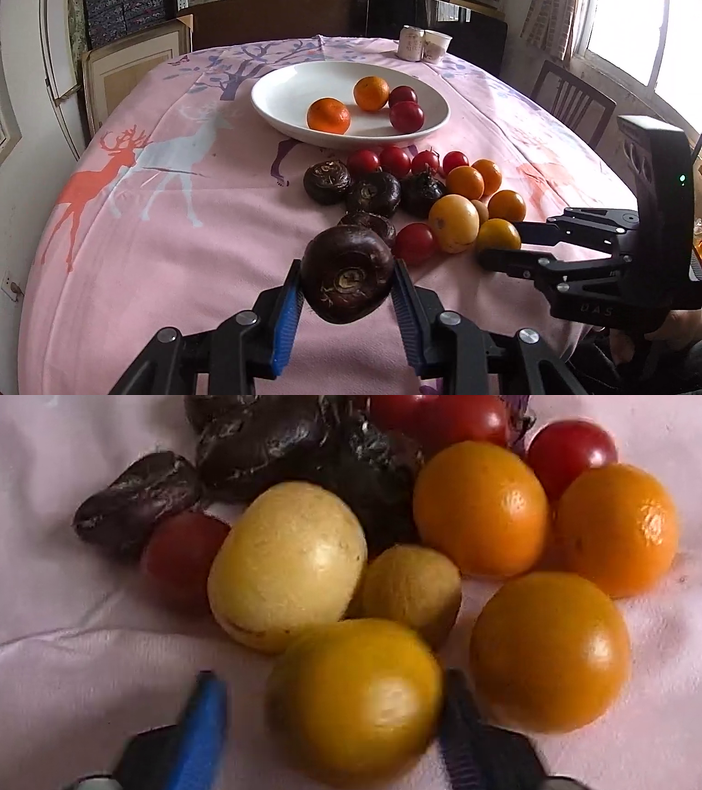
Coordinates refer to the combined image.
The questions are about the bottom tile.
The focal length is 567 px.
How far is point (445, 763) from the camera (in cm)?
10.2
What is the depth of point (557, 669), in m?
0.105
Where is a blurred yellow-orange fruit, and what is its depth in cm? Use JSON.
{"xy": [355, 700], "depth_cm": 10.4}
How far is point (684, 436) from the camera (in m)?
0.185
